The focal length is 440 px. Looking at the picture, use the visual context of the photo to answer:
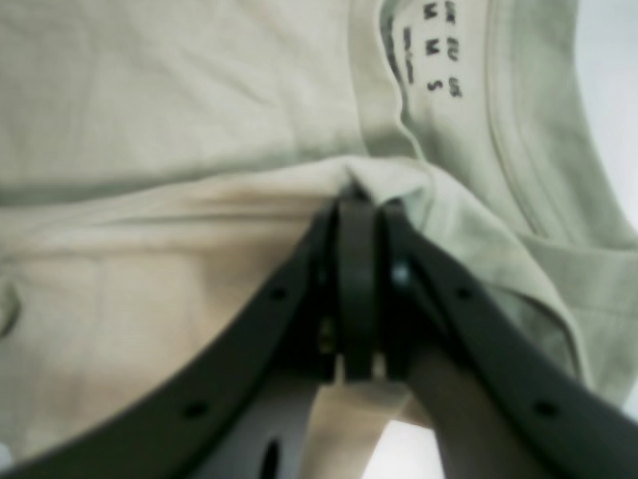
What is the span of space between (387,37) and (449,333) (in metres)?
0.108

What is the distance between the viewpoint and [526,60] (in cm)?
12.9

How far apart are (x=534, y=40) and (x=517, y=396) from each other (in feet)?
0.388

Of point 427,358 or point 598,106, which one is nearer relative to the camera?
point 427,358

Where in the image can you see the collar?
[371, 183]

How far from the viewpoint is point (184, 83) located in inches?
6.76

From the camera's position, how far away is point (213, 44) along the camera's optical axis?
170 millimetres

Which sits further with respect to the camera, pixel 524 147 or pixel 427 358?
pixel 524 147

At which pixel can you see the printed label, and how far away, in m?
[440,47], 0.137 m

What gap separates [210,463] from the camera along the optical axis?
5.4cm

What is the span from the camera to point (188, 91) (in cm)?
17.1

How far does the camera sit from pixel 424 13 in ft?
0.467

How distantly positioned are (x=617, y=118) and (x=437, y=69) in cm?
5.8

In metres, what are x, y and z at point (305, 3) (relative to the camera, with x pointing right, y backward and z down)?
(-0.004, -0.160, -0.084)

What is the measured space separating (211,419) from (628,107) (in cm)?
14.5

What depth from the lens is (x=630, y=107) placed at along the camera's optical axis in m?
0.127

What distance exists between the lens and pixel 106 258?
0.514 feet

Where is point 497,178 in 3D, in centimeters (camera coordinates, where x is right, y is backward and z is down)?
(5.2, -12.2, -1.8)
